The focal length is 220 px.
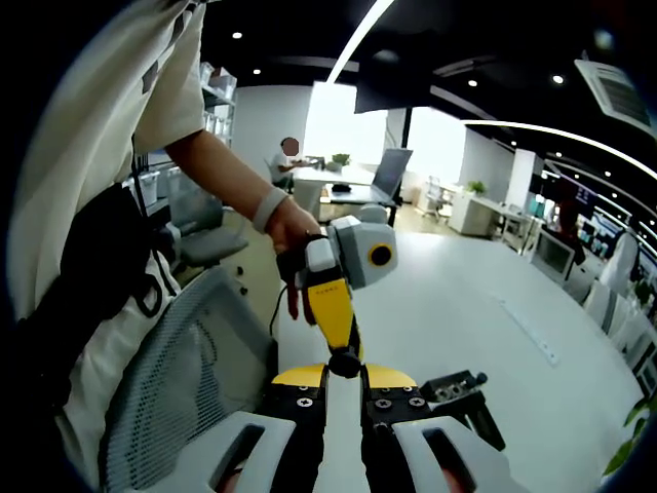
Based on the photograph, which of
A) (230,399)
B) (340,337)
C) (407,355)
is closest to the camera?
(340,337)

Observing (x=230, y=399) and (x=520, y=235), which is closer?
(x=230, y=399)

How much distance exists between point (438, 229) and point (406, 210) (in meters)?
1.11

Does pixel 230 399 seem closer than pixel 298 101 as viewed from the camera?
Yes

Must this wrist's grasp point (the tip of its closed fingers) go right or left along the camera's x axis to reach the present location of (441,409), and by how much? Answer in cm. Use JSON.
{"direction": "right", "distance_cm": 12.4}

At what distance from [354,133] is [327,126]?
553 mm

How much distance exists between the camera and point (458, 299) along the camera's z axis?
497 mm

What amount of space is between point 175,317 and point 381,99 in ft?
3.51

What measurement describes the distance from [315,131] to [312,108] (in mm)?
519

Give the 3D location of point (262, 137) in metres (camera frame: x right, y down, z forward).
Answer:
(-1.497, -2.433, 3.558)

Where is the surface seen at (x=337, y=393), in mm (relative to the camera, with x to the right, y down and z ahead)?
(-3, 182, 263)

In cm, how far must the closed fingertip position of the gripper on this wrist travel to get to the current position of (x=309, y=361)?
20.8

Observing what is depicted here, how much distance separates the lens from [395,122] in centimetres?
382.9

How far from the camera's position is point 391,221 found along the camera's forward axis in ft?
3.47

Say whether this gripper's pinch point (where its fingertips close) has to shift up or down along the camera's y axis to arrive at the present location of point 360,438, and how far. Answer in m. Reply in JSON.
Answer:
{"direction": "down", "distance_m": 0.156}

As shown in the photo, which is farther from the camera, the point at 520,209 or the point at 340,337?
the point at 520,209

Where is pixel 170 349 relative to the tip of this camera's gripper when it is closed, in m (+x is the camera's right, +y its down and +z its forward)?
(-0.168, 0.023, 0.027)

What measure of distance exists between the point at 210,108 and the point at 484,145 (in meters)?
6.31

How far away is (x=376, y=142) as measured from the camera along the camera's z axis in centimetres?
400.9

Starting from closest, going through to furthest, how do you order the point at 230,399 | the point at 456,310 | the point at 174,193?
the point at 230,399 < the point at 456,310 < the point at 174,193

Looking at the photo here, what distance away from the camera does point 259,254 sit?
2.12 meters

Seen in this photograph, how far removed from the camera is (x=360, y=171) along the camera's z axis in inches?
134.29

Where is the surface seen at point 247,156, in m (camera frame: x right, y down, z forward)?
(-1.801, -2.081, 3.677)

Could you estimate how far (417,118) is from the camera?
3.95 metres

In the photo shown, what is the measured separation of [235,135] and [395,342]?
4560 mm

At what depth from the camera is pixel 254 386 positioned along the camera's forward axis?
25.2cm

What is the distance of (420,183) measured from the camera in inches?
186.43
